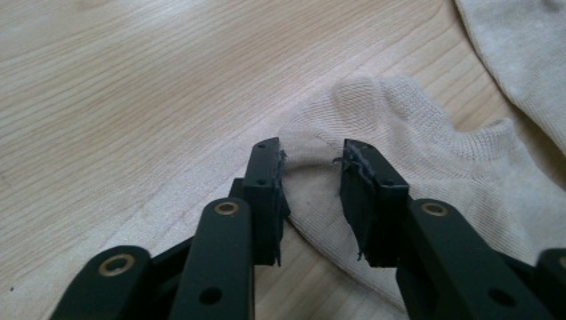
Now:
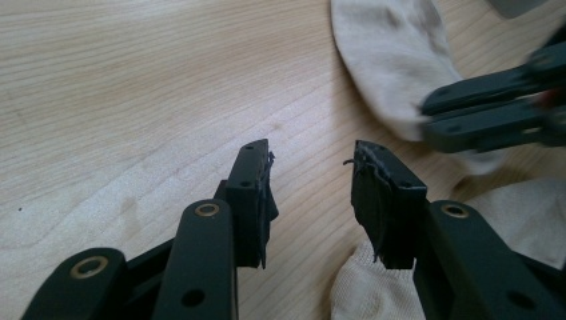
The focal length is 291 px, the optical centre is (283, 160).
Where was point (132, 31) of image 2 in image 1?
[115, 55]
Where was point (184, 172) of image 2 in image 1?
[192, 215]
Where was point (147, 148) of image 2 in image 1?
[145, 193]
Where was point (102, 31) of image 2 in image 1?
[82, 63]
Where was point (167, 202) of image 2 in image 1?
hidden
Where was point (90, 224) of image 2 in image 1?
hidden
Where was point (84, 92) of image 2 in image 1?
[70, 138]
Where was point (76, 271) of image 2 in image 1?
on the gripper
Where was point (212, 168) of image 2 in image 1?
hidden
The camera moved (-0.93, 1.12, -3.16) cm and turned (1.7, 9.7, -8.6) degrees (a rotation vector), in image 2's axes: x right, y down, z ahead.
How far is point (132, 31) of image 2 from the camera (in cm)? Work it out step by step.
Match in image 1: (115, 55)
Lens distortion: small
With the camera's turn undone = (115, 55) rotated by (-1.7, -9.7, 8.6) degrees = (64, 23)
Parallax in x = 64 − 132 = -68 px
Pixels from centre = 64 − 283 = -219 px
Depth = (focal length × move right − pixels from centre × move ahead) ÷ parallax = (291 × (-0.93) − (-219) × (-3.16)) ÷ (-68) = (-270.63 − 692.04) ÷ (-68) = -962.67 ÷ (-68) = 14.2 cm
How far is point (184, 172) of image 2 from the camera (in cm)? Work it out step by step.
Match in image 1: (192, 215)
Lens distortion: small
With the camera's turn undone = (192, 215) rotated by (-1.7, -9.7, 8.6) degrees = (125, 209)
Parallax in x = 125 − 184 = -59 px
Pixels from centre = 125 − 283 = -158 px
Depth = (focal length × move right − pixels from centre × move ahead) ÷ parallax = (291 × (-0.93) − (-158) × (-3.16)) ÷ (-59) = (-270.63 − 499.28) ÷ (-59) = -769.91 ÷ (-59) = 13.0 cm
